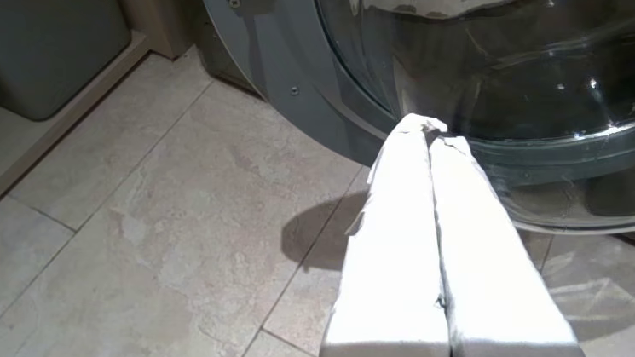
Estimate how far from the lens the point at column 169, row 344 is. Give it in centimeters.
Around 76.4 centimeters
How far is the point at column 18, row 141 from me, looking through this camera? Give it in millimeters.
Around 907 millimeters
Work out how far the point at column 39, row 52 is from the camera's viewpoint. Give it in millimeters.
Around 852 millimeters
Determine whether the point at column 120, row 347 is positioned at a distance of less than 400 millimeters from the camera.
No
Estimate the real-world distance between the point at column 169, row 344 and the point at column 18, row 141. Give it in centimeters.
Around 40.8 centimeters
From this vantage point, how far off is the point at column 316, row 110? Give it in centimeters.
Around 43.2 centimeters
